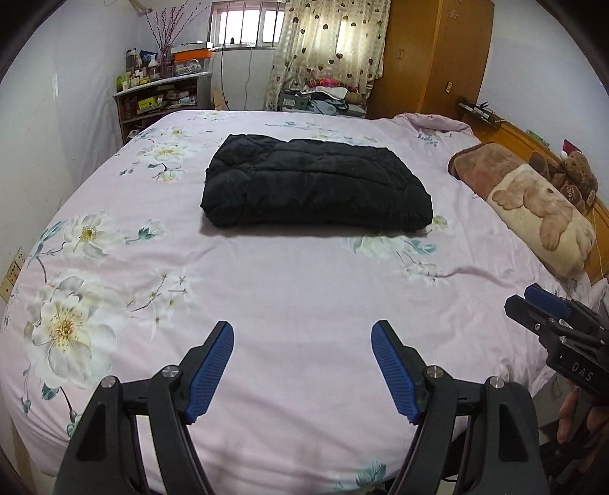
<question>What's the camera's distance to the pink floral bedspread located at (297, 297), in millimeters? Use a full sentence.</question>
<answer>The estimated depth of the pink floral bedspread located at (297, 297) from the camera is 337 mm.</answer>
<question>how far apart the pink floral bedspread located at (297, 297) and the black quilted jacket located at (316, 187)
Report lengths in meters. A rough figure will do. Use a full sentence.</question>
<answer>The distance of the pink floral bedspread located at (297, 297) from the black quilted jacket located at (316, 187) is about 0.20 m.</answer>
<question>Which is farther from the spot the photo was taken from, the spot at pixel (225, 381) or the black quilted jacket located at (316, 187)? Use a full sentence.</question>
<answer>Of the spot at pixel (225, 381) and the black quilted jacket located at (316, 187), the one sitting further away is the black quilted jacket located at (316, 187).</answer>
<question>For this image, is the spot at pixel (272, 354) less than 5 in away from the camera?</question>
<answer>No</answer>
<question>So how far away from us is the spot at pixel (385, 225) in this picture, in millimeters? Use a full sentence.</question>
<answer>In camera coordinates, the spot at pixel (385, 225) has a depth of 462 mm.</answer>
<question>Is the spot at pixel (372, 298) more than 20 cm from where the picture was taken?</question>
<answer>Yes</answer>
